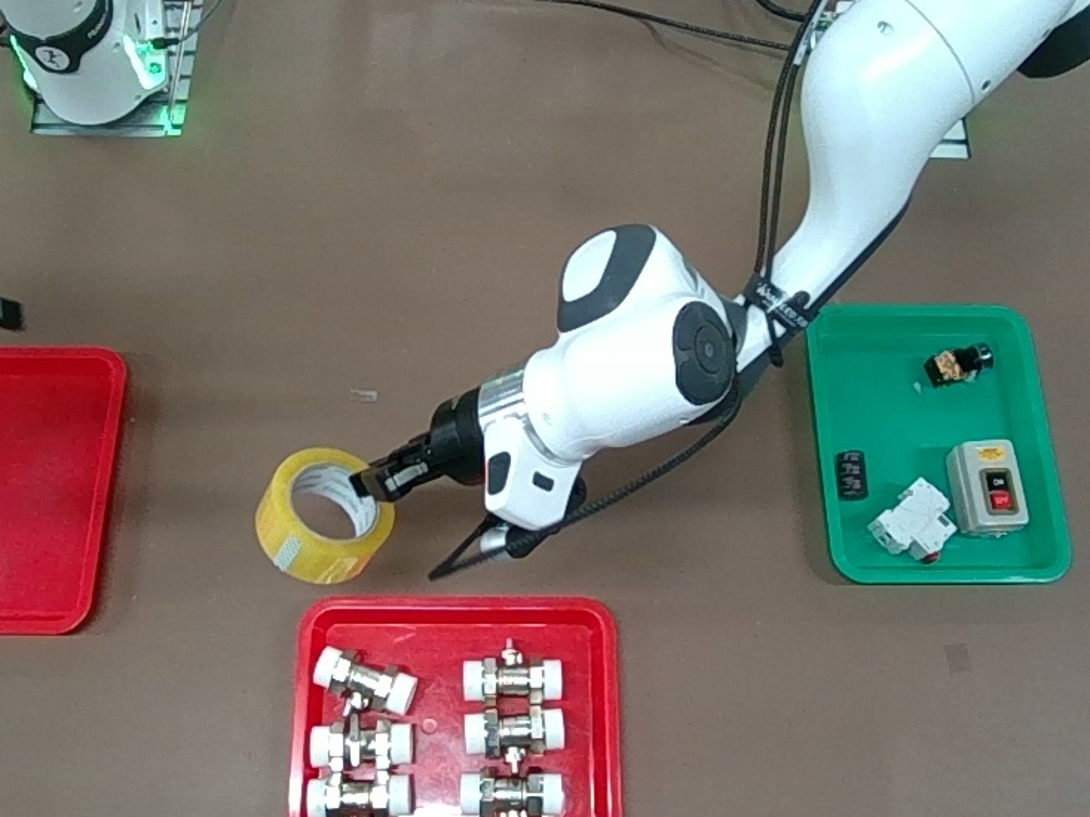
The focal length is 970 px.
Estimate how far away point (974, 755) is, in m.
1.013
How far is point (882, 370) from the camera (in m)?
1.157
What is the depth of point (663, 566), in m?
1.083
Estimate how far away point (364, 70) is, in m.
1.286
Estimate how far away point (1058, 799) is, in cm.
99.9
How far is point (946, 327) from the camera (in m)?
1.159
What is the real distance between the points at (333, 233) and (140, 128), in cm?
31.5
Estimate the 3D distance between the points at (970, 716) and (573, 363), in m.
0.668
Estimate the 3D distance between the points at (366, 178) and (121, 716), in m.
0.711
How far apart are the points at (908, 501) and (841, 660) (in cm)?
19.4
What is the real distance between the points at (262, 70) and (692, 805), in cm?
106.4
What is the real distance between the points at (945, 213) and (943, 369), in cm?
22.7
